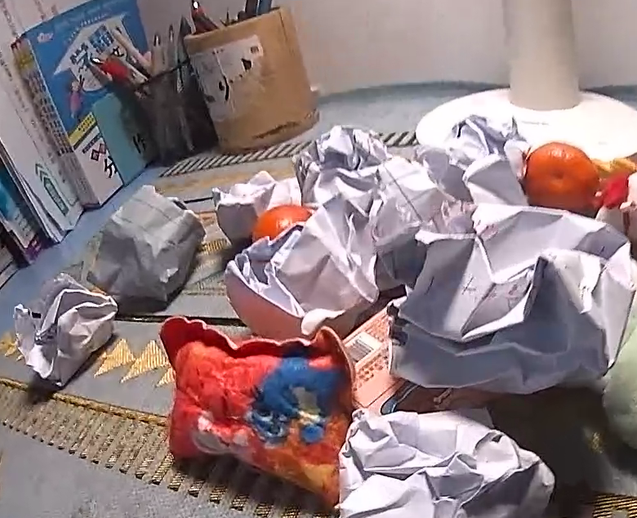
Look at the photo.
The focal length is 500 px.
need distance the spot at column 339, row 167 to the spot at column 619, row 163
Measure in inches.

Roughly 5.5 in in a straight line.

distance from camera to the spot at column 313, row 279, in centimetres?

Roughly 18.8 cm from the viewpoint.

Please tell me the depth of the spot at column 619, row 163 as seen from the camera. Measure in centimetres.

Estimated at 22.0 cm.

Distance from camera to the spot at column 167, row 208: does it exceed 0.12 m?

yes

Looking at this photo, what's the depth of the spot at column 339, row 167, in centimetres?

It's about 25.2 cm away.

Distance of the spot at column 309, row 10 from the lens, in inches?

It's roughly 17.5 in from the lens.

